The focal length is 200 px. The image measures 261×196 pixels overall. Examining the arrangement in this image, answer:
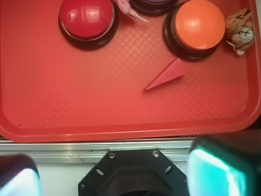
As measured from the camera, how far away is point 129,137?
0.938 ft

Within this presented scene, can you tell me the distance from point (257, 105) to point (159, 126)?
153 millimetres

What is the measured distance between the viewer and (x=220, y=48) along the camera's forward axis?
1.017 feet

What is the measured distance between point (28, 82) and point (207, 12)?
0.277m

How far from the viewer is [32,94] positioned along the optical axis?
28.5 cm

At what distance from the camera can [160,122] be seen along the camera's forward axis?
29.9 centimetres

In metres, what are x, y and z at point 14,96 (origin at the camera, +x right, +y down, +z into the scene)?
(-0.175, -0.002, 0.283)

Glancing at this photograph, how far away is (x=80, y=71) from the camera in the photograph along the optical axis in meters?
0.291

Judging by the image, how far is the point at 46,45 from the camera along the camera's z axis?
28.8 cm

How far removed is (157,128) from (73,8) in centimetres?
20.3

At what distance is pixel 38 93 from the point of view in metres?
0.286

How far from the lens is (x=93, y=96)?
0.292 meters

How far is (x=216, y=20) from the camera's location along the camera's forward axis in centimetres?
27.3

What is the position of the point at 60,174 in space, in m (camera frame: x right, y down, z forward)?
(-0.104, 0.114, 0.284)

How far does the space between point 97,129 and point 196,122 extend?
148 millimetres

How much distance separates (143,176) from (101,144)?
0.077m

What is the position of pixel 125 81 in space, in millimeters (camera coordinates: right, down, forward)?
(-8, -25, 296)

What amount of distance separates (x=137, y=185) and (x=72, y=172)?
119mm
